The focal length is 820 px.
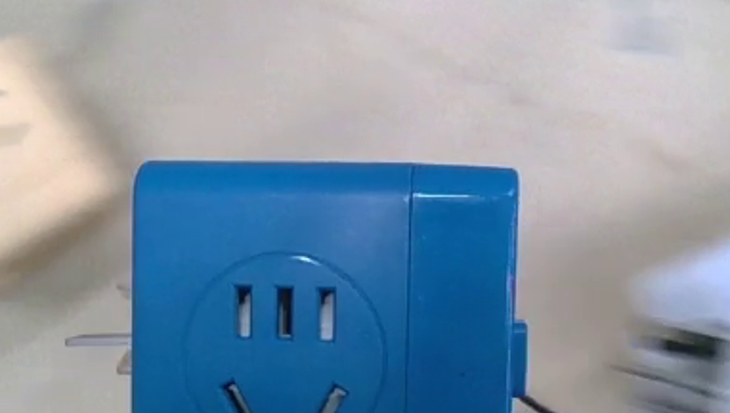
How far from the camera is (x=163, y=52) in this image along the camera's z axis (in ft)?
1.049

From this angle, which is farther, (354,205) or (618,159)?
(618,159)

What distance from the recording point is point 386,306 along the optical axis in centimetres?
11.8

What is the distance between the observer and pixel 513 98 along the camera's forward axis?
0.369 m

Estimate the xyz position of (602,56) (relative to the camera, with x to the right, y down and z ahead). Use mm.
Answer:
(112, -69, 391)

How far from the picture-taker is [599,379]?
35.7 cm

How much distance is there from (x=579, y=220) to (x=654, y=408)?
196 millimetres

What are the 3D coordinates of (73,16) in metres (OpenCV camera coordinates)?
(-0.107, -0.069, 0.311)

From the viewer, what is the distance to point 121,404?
0.947ft

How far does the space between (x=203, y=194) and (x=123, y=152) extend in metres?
0.196

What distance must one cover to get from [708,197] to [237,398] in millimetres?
336

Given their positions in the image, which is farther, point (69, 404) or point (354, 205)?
point (69, 404)

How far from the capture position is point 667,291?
0.377 metres

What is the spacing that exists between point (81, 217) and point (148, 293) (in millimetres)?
137

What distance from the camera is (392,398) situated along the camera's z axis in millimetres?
117

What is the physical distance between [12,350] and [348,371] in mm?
203

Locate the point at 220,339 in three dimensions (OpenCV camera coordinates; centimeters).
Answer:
(-2.1, 2.0, 12.0)

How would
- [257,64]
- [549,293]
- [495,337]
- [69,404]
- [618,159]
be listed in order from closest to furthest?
[495,337]
[69,404]
[257,64]
[549,293]
[618,159]

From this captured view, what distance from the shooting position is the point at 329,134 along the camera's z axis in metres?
0.337

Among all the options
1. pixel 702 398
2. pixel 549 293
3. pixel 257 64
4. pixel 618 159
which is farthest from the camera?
pixel 618 159

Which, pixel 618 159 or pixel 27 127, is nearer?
pixel 27 127

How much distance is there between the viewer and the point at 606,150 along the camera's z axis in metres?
0.382

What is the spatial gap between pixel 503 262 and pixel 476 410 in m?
0.022
